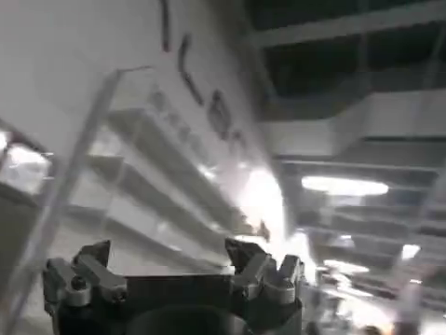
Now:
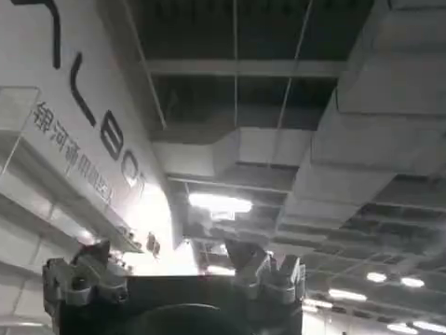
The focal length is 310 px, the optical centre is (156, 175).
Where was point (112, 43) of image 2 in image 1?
[217, 20]
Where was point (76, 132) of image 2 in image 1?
[186, 113]
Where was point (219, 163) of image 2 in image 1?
[341, 140]
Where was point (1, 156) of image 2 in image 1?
[125, 134]
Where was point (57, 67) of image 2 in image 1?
[167, 50]
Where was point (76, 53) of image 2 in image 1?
[184, 35]
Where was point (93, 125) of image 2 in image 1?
[201, 106]
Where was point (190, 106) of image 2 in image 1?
[304, 79]
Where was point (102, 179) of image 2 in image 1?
[212, 160]
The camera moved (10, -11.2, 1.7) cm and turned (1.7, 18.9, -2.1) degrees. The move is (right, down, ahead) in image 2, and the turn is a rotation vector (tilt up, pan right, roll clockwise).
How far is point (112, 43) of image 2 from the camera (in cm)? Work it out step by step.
Same point in image 1: (217, 20)
Lens distortion: small
Without the rotation = (217, 20) rotated by (-1.7, -18.9, 2.1) degrees = (119, 34)
Shift in y = 34 − 43 = -9 px, too small to triangulate
Estimated depth ≈ 355.7 cm
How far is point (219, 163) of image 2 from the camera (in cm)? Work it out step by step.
Same point in image 1: (341, 140)
Lens distortion: small
Without the rotation = (341, 140) rotated by (-1.7, -18.9, 2.1) degrees = (222, 157)
Shift in y = 157 − 163 = -6 px, too small to triangulate
Estimated depth ≈ 572.0 cm
